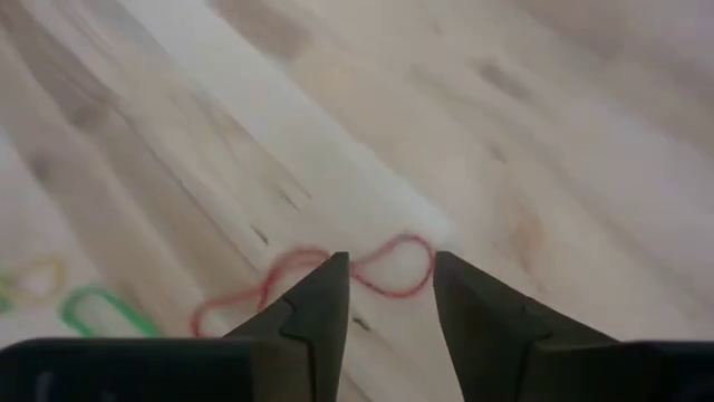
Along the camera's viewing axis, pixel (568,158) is 194 mm out.
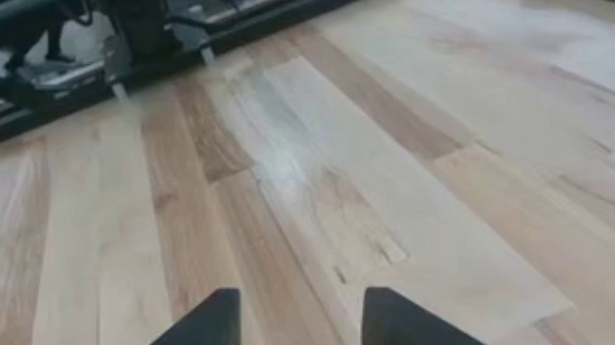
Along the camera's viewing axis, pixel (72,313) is 369 mm out.
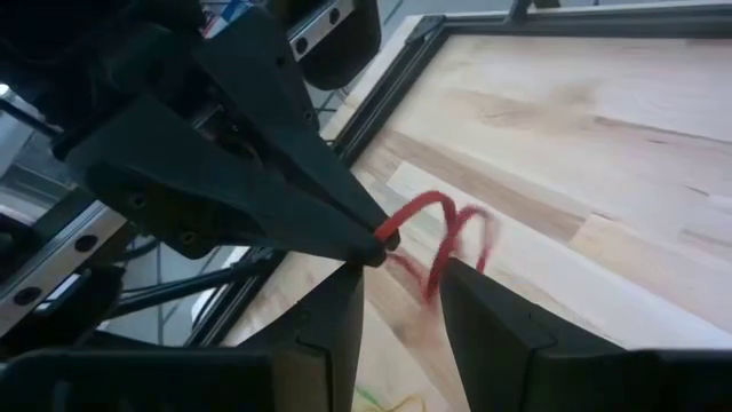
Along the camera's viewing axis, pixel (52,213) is 116 mm out.
